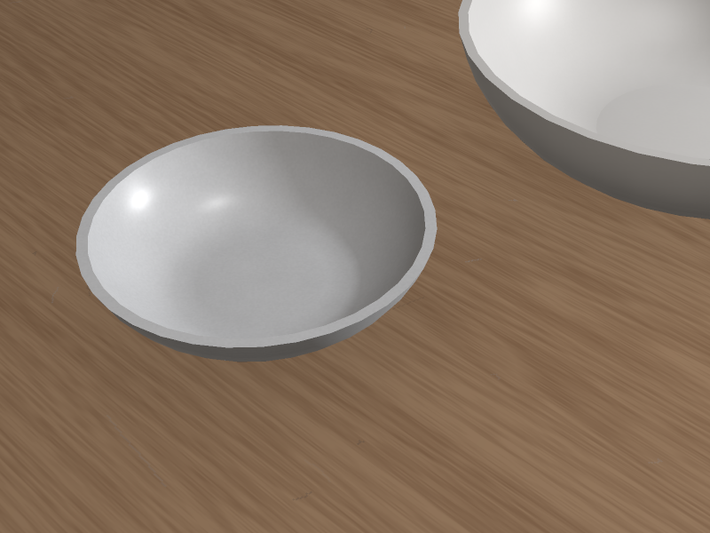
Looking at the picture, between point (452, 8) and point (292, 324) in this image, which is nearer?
point (292, 324)

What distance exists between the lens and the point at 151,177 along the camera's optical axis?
1.042ft

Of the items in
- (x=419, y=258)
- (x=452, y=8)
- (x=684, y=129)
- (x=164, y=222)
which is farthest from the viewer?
(x=452, y=8)

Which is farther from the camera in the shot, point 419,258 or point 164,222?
point 164,222

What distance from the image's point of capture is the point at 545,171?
1.147 ft

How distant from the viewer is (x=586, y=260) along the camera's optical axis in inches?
12.42

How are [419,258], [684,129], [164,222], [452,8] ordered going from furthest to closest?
[452,8] > [684,129] > [164,222] > [419,258]

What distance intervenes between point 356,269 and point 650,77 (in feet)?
0.466

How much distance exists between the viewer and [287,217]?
12.83 inches

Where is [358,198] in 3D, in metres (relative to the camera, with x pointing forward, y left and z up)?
(0.320, -0.001, 0.019)

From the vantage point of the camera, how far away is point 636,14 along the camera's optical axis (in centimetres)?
39.3

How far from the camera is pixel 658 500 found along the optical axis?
0.822ft

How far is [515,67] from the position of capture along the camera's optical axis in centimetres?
36.5

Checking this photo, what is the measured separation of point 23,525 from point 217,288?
0.084 meters

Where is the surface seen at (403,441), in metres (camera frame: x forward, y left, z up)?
(0.266, -0.011, -0.042)

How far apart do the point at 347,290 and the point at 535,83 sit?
11.2 cm

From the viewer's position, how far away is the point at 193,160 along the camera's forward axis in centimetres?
32.5

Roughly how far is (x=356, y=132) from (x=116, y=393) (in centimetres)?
13.1

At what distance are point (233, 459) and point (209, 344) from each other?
28 mm

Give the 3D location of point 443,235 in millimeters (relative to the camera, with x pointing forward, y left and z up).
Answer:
(326, -26, 9)

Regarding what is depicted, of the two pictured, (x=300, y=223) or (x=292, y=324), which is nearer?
(x=292, y=324)

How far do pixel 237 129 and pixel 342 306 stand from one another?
6.8 cm

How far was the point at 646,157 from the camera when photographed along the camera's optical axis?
0.922 feet
